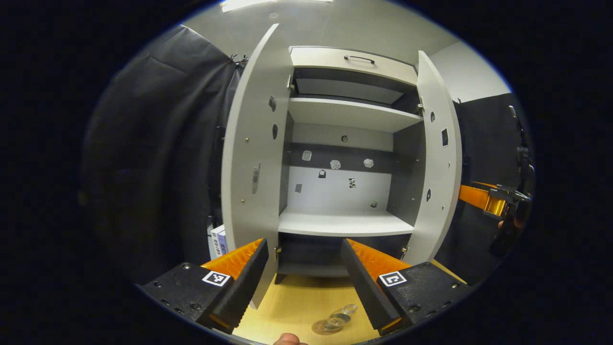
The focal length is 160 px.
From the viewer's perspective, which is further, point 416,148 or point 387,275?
point 416,148

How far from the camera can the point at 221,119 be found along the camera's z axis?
0.641 metres

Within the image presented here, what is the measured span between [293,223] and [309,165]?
0.317m

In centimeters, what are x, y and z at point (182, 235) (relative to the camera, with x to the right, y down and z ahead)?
(-56.9, 31.6, 48.1)

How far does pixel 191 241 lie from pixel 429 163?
1.038 m

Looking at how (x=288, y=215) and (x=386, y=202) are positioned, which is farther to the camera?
(x=386, y=202)

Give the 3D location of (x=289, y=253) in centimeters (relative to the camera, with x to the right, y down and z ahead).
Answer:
(-6.3, 34.1, 51.3)

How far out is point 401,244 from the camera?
15.89 inches

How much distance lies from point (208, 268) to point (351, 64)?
591mm

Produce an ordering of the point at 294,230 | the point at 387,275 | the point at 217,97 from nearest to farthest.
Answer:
1. the point at 387,275
2. the point at 294,230
3. the point at 217,97

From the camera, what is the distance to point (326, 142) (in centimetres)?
65.7

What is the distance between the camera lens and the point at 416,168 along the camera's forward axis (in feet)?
1.391

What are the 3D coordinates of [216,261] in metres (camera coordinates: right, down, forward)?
(-0.067, 0.074, 0.083)

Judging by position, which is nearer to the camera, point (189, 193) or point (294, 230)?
point (294, 230)

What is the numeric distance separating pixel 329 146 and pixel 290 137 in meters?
0.178

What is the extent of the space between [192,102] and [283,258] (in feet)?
2.610

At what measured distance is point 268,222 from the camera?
318 mm

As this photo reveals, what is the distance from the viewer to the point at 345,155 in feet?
2.130

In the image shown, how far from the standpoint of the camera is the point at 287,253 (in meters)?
0.515

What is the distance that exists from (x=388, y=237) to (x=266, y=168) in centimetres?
56.6

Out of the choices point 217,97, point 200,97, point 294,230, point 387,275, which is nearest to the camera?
point 387,275

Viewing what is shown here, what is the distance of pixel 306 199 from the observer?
681mm

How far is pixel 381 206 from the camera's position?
63.3 cm
